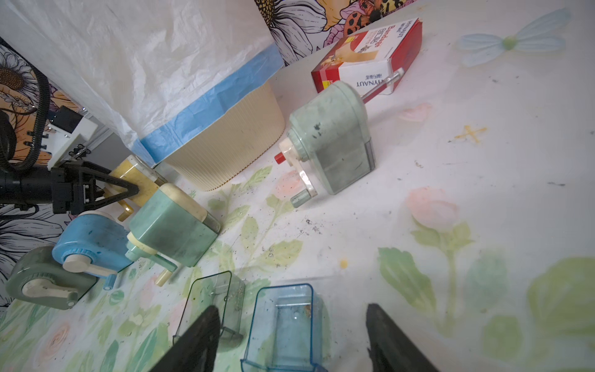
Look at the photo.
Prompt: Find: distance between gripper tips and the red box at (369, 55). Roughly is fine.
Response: 322 mm.

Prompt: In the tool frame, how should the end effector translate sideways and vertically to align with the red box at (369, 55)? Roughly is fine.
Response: Right: 106 mm / up: 120 mm.

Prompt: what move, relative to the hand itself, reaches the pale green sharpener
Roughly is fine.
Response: Right: 33 mm / up: 41 mm / forward: 122 mm.

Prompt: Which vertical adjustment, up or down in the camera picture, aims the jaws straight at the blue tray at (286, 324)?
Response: Down.

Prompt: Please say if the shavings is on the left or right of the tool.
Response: Right.

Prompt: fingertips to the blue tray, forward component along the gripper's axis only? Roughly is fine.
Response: 47 mm.

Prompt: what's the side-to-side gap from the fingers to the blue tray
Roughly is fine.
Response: Left: 5 mm.

